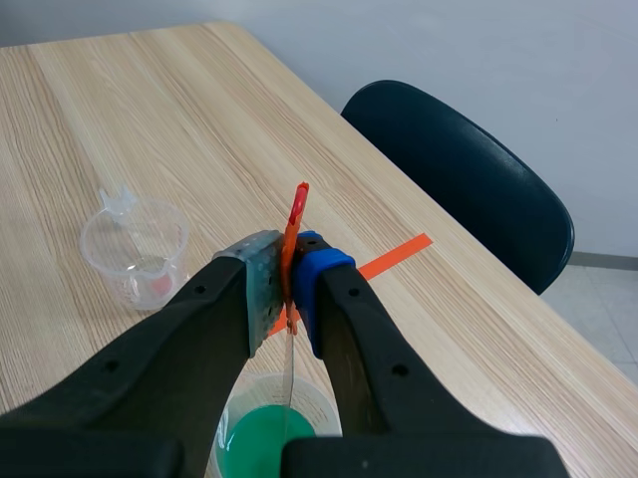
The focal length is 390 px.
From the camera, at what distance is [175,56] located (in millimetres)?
709

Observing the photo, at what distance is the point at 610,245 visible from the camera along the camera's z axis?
1457mm

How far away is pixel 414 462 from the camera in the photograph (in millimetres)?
43

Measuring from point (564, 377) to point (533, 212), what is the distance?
0.220 metres

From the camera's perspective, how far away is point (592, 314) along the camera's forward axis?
4.719 feet

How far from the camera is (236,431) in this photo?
330 millimetres

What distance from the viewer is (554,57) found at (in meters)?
0.900

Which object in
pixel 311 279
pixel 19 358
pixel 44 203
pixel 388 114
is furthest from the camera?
pixel 388 114

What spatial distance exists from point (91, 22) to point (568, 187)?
1358 millimetres

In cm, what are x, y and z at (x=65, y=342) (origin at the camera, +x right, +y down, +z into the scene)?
(-25.0, 10.2, 37.1)

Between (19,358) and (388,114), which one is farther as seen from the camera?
(388,114)

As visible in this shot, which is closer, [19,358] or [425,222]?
[19,358]

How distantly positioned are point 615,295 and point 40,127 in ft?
6.123

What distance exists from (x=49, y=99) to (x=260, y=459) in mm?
594

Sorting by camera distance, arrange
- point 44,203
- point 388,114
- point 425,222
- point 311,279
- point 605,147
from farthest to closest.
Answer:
1. point 605,147
2. point 388,114
3. point 425,222
4. point 44,203
5. point 311,279

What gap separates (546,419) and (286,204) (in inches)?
15.50

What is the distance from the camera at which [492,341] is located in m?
0.456

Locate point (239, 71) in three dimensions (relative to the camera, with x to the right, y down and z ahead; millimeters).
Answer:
(-157, -306, 717)

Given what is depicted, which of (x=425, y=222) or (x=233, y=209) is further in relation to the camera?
(x=425, y=222)

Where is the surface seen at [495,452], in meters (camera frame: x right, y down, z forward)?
(0.020, 0.025, 0.044)

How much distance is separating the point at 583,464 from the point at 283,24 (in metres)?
0.891

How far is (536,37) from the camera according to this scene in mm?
865

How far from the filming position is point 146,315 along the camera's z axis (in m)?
0.402
